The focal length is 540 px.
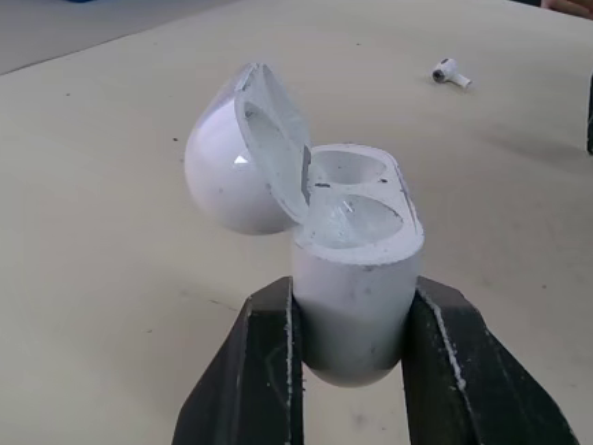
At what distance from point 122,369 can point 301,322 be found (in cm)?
8.4

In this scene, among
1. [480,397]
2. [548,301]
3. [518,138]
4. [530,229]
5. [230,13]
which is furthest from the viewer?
[230,13]

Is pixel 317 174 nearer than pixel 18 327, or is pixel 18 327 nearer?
pixel 317 174

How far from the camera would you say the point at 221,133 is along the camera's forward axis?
0.072 meters

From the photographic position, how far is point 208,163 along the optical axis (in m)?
0.072

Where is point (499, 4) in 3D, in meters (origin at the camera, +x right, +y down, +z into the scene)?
(0.210, -0.225, 0.566)

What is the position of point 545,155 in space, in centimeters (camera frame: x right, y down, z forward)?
(13.2, -3.5, 28.4)

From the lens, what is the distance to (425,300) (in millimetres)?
81

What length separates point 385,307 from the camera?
7.9cm

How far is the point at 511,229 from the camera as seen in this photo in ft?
0.736

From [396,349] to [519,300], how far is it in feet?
0.394

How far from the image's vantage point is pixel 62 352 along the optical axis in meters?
0.150

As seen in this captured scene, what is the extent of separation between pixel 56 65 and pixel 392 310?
0.306m

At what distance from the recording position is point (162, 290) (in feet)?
0.571

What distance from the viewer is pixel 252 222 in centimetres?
7.5

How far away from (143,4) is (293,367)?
16.95 inches

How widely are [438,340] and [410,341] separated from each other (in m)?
0.012

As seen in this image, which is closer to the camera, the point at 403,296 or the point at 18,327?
the point at 403,296

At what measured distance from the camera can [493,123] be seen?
0.311m

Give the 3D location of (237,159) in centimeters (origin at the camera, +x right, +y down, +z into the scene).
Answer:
(-0.8, -0.8, 7.1)

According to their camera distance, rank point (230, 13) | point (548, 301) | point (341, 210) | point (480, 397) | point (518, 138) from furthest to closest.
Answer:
point (230, 13)
point (518, 138)
point (548, 301)
point (341, 210)
point (480, 397)

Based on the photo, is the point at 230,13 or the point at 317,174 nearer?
the point at 317,174

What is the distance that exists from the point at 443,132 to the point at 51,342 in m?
0.224
